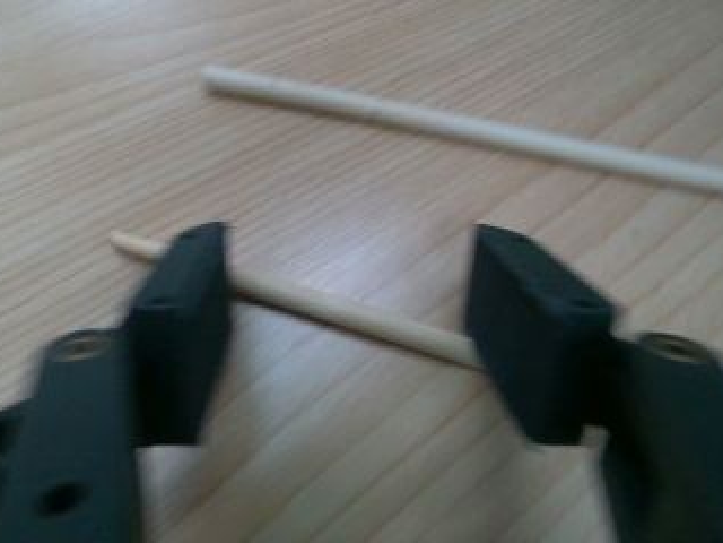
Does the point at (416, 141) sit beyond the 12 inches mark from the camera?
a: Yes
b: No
b
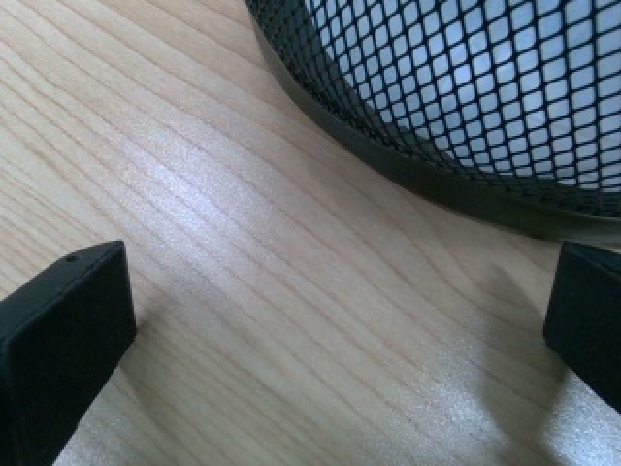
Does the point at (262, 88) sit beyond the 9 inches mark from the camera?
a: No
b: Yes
a
